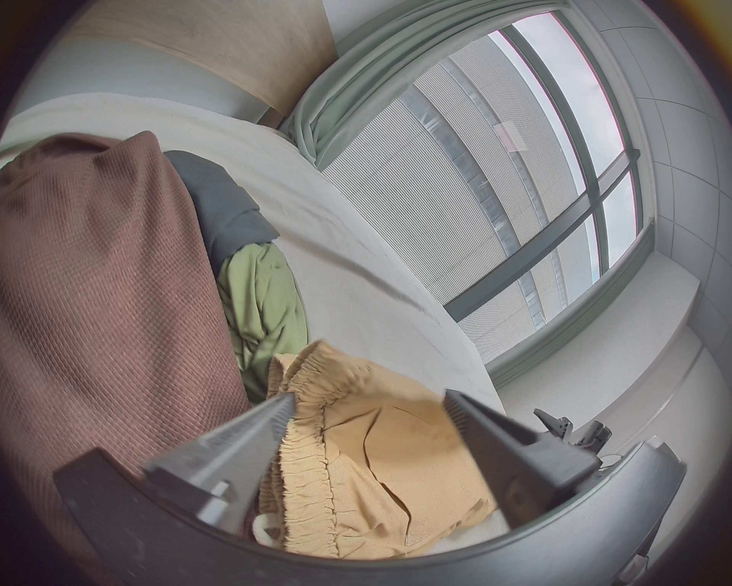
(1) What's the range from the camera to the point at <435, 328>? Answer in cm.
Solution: 68.5
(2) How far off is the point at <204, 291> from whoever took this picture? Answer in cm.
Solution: 9.9
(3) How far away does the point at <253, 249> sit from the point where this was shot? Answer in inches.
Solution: 5.7
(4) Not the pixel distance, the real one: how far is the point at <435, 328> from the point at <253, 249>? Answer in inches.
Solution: 26.0
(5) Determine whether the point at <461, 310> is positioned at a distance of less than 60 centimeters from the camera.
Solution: nope
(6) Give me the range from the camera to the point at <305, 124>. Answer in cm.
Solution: 68.6
